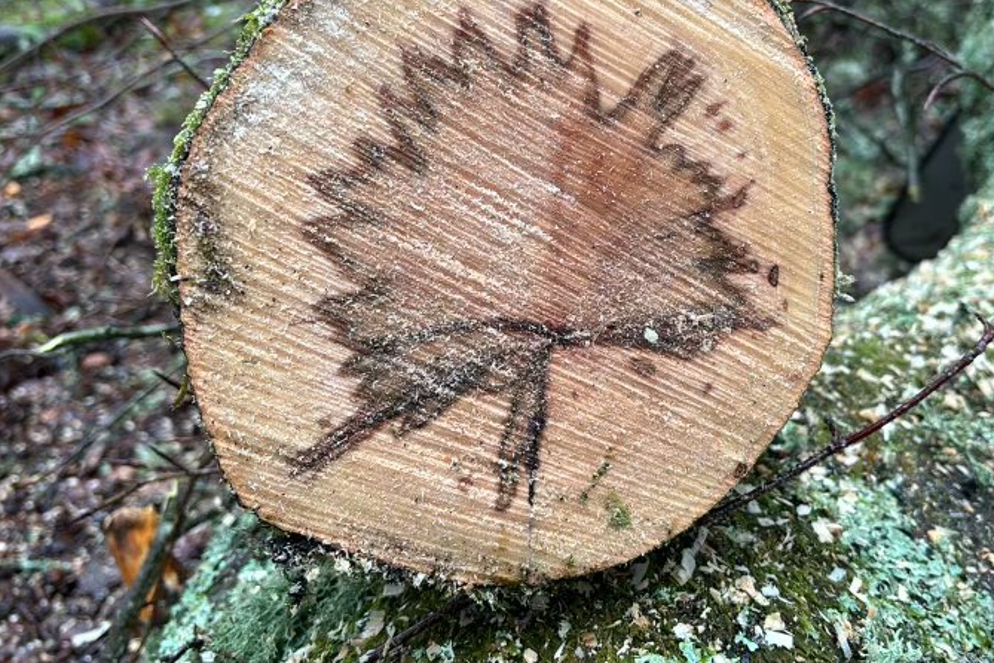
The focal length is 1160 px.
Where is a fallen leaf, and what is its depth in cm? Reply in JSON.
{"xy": [135, 547], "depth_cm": 79.1}
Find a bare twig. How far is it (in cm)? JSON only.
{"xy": [984, 339], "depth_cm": 55.7}
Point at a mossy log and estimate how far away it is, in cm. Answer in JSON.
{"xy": [508, 235], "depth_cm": 46.1}
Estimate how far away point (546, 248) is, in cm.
46.5
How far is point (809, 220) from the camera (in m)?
0.49
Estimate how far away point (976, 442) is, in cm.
60.7
